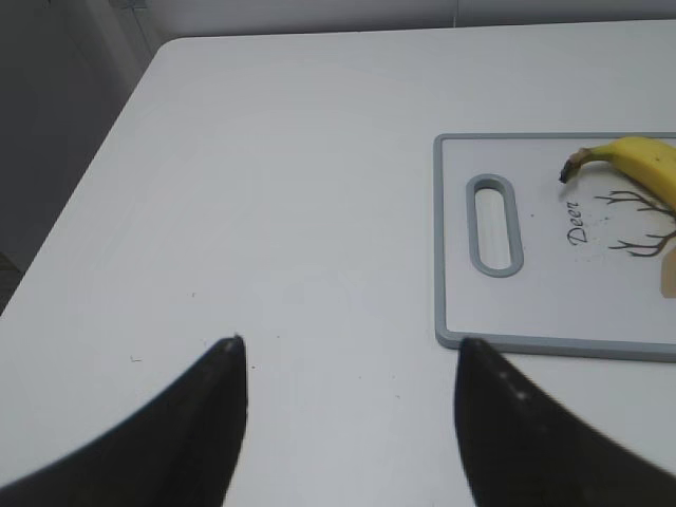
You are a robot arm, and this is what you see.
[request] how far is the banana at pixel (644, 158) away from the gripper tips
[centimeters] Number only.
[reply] 40.0
